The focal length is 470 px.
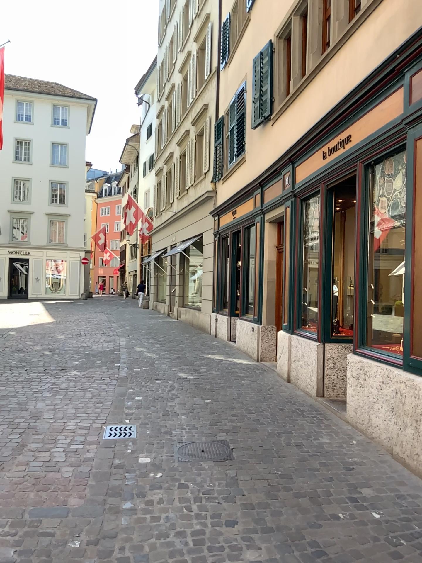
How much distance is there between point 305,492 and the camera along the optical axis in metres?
3.40

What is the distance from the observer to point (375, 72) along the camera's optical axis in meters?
4.48

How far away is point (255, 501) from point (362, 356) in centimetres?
206

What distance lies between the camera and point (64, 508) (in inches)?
122

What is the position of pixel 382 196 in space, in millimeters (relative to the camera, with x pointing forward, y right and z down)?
(4785, 1744, -860)

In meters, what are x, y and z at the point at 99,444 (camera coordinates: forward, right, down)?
(4.29, -1.04, 1.51)

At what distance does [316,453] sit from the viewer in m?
4.16

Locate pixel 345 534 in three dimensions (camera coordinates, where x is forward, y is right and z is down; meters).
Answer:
(2.86, 0.81, 1.56)

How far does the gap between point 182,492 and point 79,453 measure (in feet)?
3.80

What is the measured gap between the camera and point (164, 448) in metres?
4.24

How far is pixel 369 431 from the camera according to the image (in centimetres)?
456

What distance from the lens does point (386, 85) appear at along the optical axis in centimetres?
443

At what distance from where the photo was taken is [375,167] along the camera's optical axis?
190 inches

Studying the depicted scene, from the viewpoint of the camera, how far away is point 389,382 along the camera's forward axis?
14.0 feet
